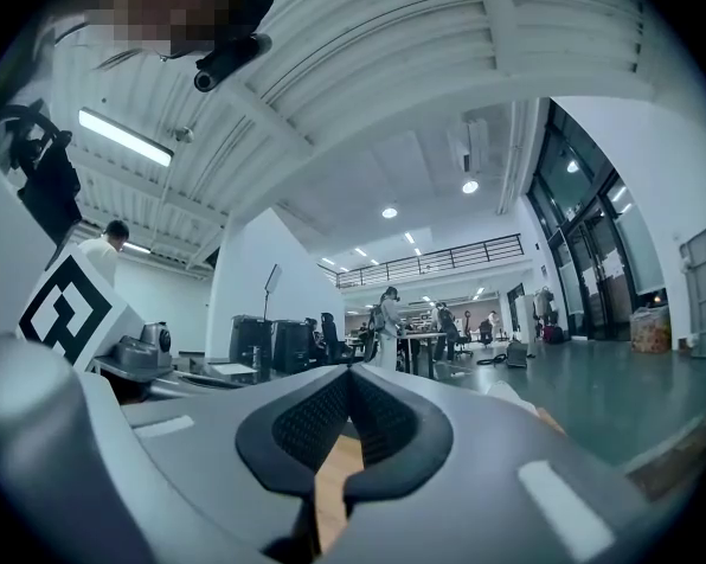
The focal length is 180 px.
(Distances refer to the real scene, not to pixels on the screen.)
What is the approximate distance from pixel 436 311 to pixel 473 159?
4.282 meters

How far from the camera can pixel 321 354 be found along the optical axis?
3351mm

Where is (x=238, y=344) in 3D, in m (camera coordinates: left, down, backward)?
(1.499, 0.825, -2.039)

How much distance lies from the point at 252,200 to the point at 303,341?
2.464 m

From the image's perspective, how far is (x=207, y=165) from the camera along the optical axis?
1.465 metres

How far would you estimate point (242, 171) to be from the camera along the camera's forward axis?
5.431 feet

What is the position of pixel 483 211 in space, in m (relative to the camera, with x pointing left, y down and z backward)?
(-4.612, -2.461, -5.235)

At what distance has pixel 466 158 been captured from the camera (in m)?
3.437

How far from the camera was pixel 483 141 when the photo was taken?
3.205 meters

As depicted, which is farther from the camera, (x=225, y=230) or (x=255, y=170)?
(x=225, y=230)

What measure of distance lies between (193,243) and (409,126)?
14.540 feet

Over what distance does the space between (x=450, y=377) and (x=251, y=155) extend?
406.1cm

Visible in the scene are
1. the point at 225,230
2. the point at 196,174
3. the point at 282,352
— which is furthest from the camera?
the point at 282,352

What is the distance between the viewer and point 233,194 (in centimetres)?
200.0

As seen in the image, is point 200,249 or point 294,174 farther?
point 200,249

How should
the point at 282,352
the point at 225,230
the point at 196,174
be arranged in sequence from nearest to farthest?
the point at 196,174 → the point at 225,230 → the point at 282,352

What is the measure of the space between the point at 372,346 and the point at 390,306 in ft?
2.055

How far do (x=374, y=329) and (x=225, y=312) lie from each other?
201.7 centimetres

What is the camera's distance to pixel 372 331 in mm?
2539

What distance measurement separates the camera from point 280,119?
3.729 feet

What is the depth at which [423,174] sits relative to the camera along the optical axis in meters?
4.647

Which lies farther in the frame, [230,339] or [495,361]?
[495,361]

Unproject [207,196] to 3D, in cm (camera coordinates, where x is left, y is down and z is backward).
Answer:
(202.5, -119.9, -192.5)
